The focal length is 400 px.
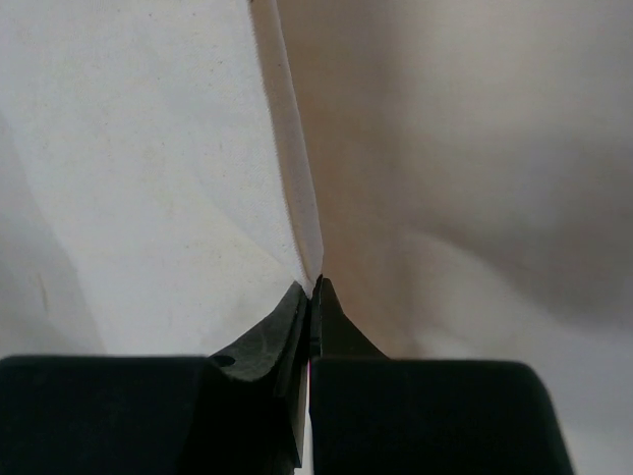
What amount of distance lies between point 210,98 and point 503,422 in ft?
0.575

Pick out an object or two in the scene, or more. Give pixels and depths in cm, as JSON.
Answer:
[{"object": "wrap", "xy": [147, 148], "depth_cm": 20.2}]

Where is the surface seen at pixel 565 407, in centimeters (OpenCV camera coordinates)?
(11.7, 8.0, 18.3)

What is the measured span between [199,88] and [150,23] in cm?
3.3

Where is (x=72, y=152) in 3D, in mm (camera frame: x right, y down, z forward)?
(-134, -47, 222)

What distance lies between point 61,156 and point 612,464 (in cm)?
32.8

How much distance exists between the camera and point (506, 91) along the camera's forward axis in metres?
0.133

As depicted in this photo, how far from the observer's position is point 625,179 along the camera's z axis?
131 millimetres

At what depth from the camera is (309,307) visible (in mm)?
116

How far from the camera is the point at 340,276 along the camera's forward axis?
0.200 meters

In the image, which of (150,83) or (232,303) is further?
(232,303)

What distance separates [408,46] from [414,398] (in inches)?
5.36

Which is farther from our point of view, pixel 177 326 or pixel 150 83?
pixel 177 326

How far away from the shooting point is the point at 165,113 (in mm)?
189

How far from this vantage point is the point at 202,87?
17.5 centimetres

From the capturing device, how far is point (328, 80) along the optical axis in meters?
0.156

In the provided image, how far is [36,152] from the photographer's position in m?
0.232

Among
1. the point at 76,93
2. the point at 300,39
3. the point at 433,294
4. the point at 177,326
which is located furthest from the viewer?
the point at 177,326
